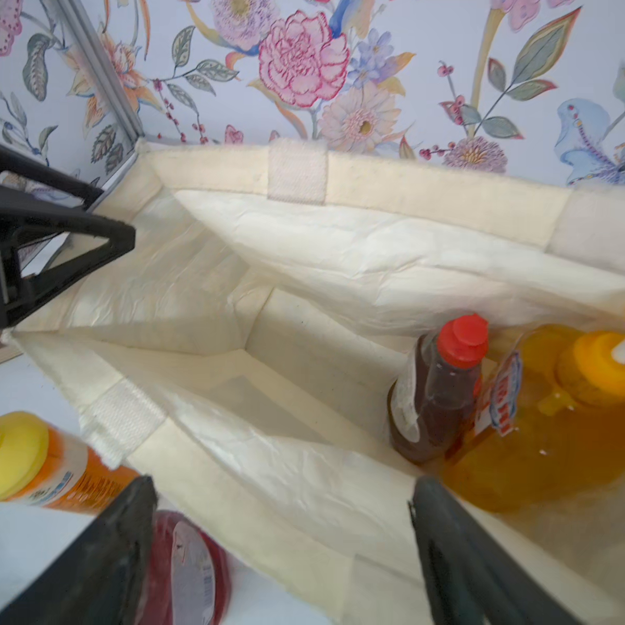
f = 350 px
[request] Is the big orange pump bottle at pixel (551, 434) rightward of where the gripper currently is? Answer in JSON.
[reply] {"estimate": true}
[request] How far does the TCP still need to travel forward to reach the level of the big orange pump bottle at pixel (551, 434)? Answer in centimeters. Round it. Answer in JSON.
[reply] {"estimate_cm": 9}
